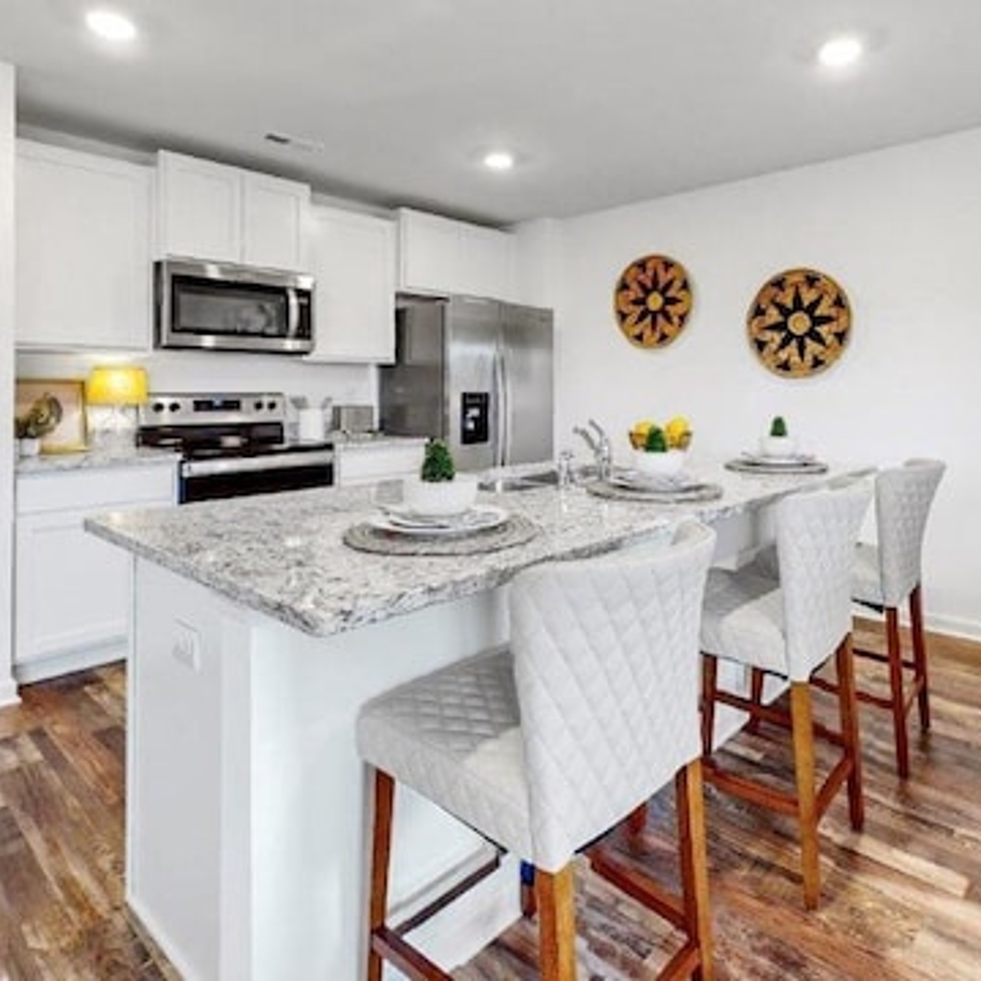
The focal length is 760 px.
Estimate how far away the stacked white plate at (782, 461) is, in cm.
270.9
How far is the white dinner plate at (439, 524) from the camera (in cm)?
141.9
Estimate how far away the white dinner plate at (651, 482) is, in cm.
208.3
